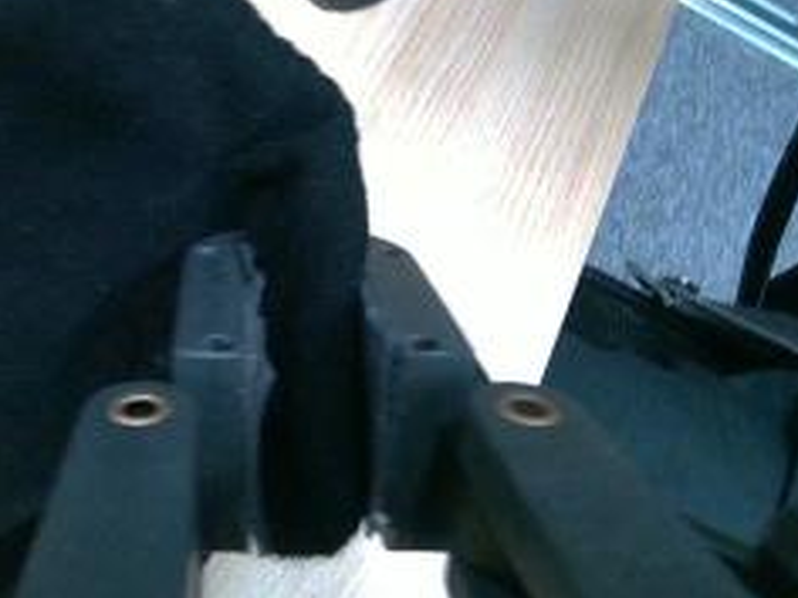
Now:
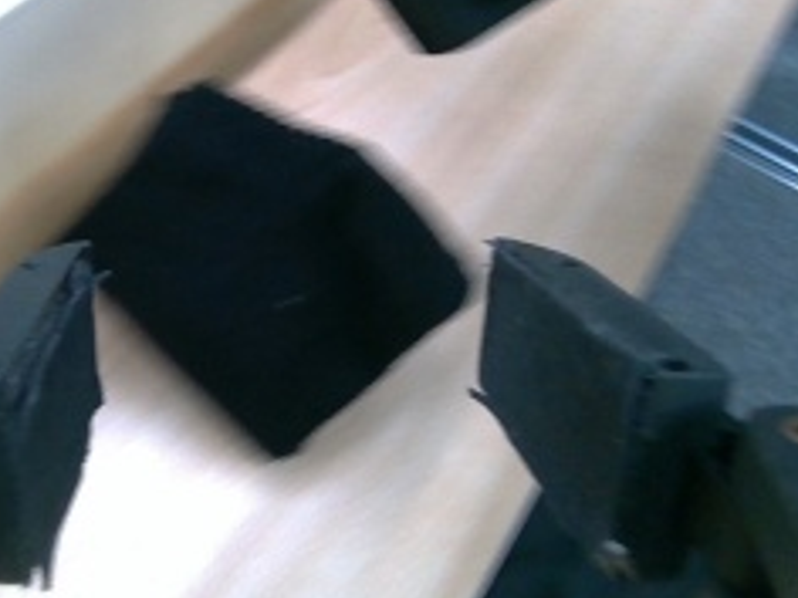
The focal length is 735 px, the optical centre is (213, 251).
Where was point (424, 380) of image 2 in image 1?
hidden
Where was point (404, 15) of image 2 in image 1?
moved
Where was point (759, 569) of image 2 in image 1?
on the gripper
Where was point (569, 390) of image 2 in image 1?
on the gripper
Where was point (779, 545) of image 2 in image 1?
on the gripper
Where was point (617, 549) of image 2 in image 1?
on the gripper
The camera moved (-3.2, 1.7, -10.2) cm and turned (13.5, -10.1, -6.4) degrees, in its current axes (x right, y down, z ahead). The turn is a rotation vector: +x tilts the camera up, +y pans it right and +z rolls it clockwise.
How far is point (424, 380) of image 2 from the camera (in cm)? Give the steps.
Same point in image 1: hidden, so can't triangulate
Depth by eye ~ 21.8 cm
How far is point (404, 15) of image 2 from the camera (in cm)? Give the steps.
Same point in image 1: it moved, so can't triangulate
Depth by eye ~ 14.0 cm
